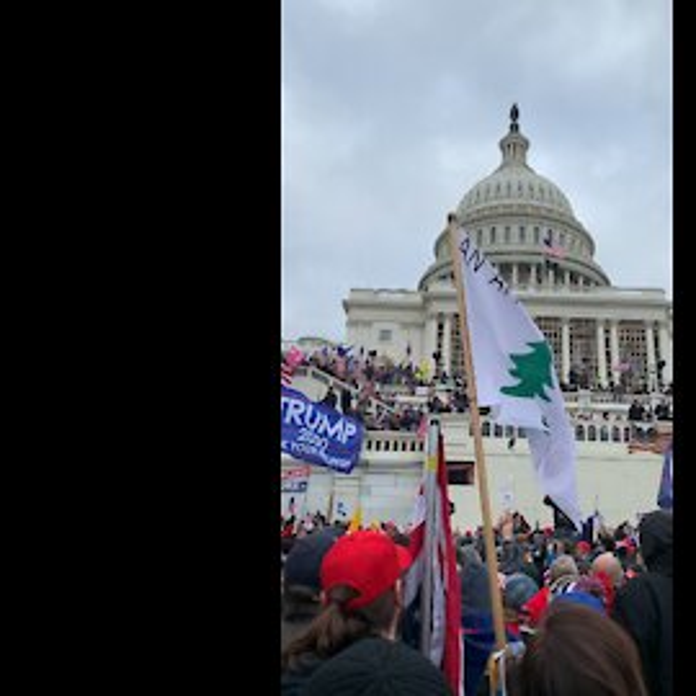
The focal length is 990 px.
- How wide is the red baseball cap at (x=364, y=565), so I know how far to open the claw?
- Around 0.21 m.
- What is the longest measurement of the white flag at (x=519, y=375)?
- Around 1.35 m.
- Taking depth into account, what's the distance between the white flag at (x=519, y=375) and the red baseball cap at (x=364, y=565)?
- Around 1.42 m.
